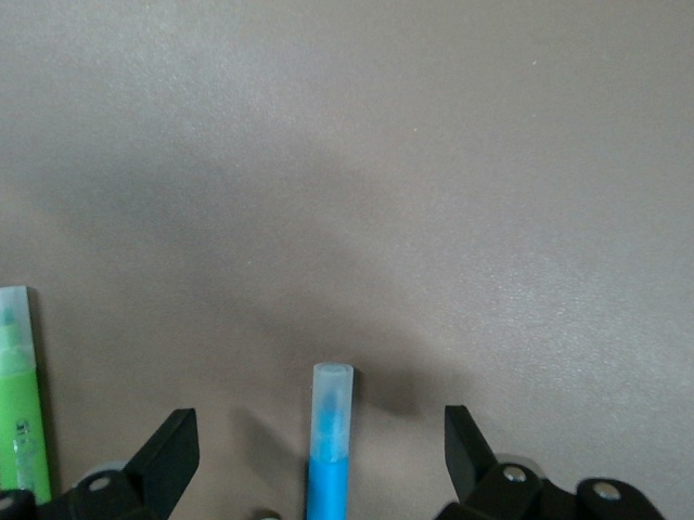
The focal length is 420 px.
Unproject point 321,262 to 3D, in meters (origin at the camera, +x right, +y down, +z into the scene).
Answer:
(-0.011, 0.000, 0.164)

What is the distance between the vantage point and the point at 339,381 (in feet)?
0.524

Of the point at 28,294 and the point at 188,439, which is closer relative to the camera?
the point at 188,439

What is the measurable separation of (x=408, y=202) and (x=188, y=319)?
9.9 cm

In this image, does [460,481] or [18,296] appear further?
[18,296]

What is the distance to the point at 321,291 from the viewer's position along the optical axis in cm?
16.4

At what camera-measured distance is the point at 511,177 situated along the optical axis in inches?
6.26

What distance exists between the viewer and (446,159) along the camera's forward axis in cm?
16.0

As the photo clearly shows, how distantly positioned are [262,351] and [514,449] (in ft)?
0.348

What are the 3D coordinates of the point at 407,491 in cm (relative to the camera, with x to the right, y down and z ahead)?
(2.3, 9.2, 16.6)

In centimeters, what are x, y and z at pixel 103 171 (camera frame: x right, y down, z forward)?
(-9.8, -3.6, 16.6)

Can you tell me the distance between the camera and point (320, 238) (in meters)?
0.163

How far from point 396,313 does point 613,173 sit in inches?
3.84

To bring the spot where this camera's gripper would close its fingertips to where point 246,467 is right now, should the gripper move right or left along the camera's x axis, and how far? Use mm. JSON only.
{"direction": "left", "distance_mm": 31}

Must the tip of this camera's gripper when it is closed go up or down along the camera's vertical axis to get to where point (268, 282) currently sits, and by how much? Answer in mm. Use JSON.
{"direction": "up", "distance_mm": 52}

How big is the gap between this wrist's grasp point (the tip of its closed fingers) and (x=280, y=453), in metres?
0.025

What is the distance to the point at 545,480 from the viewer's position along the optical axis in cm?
10.7

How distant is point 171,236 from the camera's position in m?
0.166

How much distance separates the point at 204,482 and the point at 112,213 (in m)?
0.115

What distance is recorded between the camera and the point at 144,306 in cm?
16.8

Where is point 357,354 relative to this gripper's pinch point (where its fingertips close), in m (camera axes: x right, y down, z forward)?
(0.014, -0.023, 0.001)

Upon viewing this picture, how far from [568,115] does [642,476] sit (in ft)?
0.466

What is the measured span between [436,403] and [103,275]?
5.61 inches

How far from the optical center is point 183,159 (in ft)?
0.540

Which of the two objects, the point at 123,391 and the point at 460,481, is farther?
the point at 123,391
